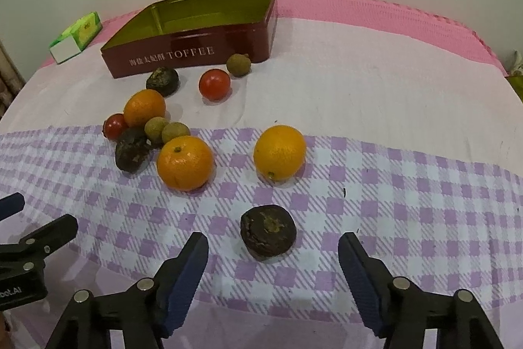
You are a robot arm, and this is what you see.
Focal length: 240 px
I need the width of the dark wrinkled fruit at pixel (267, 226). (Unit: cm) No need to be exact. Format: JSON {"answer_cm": 3}
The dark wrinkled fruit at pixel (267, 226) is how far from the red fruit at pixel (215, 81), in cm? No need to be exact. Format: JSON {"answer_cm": 14}
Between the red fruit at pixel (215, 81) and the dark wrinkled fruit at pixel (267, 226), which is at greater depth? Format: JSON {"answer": "red fruit"}
